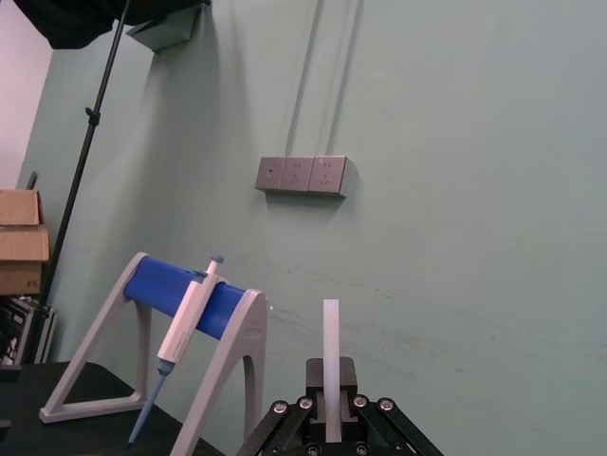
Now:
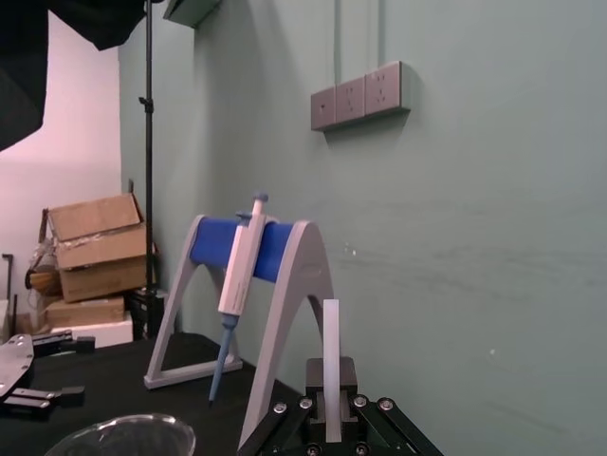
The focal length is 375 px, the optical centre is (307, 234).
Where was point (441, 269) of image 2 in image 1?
[347, 338]
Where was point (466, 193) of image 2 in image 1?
[378, 278]
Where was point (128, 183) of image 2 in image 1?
[30, 176]
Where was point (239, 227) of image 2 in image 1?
[193, 282]
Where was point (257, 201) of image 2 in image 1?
[213, 262]
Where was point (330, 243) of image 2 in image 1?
hidden
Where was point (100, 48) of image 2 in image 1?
[55, 47]
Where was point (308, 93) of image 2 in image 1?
[259, 155]
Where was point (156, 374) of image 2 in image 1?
[56, 408]
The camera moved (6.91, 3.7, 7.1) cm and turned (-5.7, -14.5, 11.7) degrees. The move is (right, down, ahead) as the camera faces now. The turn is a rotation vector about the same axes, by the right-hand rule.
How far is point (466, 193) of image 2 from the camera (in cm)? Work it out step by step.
Same point in image 1: (378, 278)
Lens distortion: small
Corrected for the turn = (378, 278) rotated by (5.7, 14.5, -11.7) degrees = (487, 216)
Shift in y = 216 - 193 = 23 px
Pixels from centre = 216 - 234 = -18 px
Depth = (focal length × move down - pixels from centre × move ahead) / shift = (375 × 3.7 - (-18) × 7.1) / 23 = (1387.5 - (-127.8)) / 23 = 1515.3 / 23 = 65.9 cm
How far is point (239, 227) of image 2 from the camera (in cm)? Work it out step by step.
Same point in image 1: (193, 282)
Lens distortion: small
Corrected for the turn = (193, 282) rotated by (5.7, 14.5, -11.7) degrees = (299, 255)
Shift in x = 299 - 239 = 60 px
Pixels from centre = 299 - 307 = -8 px
Depth = (focal length × move right - pixels from centre × move ahead) / shift = (375 × 6.91 - (-8) × 7.1) / 60 = (2591.25 - (-56.8)) / 60 = 2648.05 / 60 = 44.1 cm
